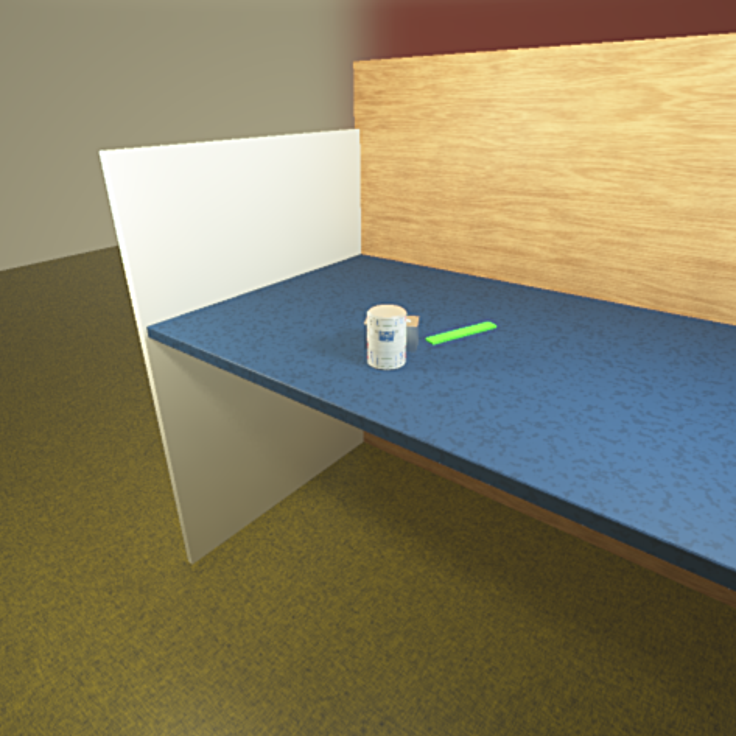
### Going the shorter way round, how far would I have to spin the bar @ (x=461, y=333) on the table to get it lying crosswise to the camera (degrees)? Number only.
31

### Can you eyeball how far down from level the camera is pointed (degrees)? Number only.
27

